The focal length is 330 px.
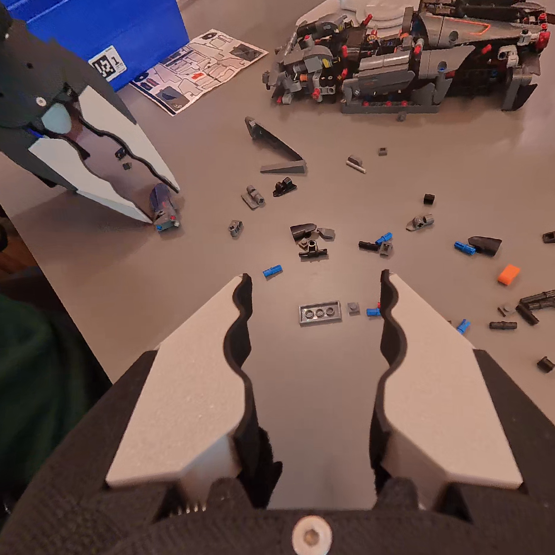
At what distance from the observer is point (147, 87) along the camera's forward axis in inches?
20.47

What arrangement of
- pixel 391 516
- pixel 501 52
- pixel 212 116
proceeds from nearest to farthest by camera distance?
pixel 391 516
pixel 501 52
pixel 212 116

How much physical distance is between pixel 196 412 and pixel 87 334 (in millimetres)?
271

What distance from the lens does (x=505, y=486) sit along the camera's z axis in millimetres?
52

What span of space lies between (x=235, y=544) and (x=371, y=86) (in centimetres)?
38.9

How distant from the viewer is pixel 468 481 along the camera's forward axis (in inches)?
2.13

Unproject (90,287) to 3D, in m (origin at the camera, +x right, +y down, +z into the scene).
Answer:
(-0.170, 0.012, 0.334)

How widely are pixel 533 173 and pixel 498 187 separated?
32 mm

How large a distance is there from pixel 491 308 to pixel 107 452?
9.34 inches

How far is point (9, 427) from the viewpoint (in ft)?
0.779

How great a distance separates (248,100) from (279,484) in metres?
0.422

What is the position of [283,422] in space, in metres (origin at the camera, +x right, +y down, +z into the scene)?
(0.005, 0.098, 0.216)

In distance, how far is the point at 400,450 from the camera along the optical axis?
0.064 meters

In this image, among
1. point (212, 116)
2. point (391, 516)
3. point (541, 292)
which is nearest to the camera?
point (391, 516)

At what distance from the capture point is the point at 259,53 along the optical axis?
496mm

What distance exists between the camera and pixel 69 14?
456 millimetres

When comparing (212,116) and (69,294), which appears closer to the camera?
(69,294)

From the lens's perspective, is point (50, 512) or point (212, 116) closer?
point (50, 512)

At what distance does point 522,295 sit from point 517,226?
2.45 inches

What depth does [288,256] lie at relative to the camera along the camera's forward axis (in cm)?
29.1

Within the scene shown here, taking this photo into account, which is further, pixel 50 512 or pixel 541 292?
pixel 541 292

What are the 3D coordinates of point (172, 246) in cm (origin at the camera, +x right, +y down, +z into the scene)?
(-9.7, -2.7, 33.6)

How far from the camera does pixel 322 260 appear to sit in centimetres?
27.9
